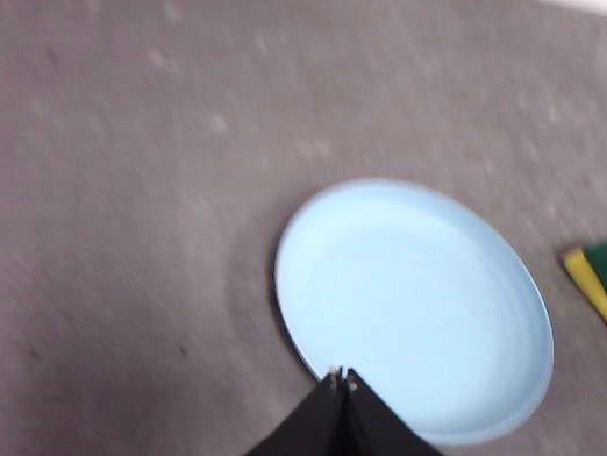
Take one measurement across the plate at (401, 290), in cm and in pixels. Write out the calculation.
Actual size: about 20.4 cm
Edge pixels: (285, 231), (548, 381)
Apparent size = sqrt((548 - 285)^2 + (381 - 231)^2) = 303 px
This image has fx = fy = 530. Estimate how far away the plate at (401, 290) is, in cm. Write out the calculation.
Depth = focal length * actual size / apparent size = 530 * 20.4 / 303 = 35.7 cm
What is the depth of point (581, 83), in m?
0.66
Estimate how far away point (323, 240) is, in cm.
37.4
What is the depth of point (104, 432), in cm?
27.0
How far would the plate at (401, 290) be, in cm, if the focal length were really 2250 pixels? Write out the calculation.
Depth = focal length * actual size / apparent size = 2250 * 20.4 / 303 = 151.5 cm
